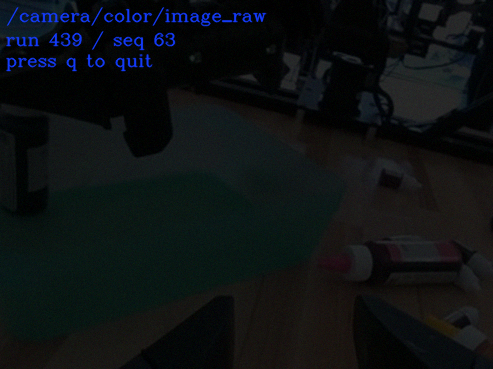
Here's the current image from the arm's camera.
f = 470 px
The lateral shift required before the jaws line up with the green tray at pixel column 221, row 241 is three centimetres to the left.
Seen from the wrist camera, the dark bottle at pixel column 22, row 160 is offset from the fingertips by eighteen centimetres to the left.
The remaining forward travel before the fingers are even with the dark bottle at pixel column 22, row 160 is twenty-four centimetres.
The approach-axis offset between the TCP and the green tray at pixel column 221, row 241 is twenty centimetres.
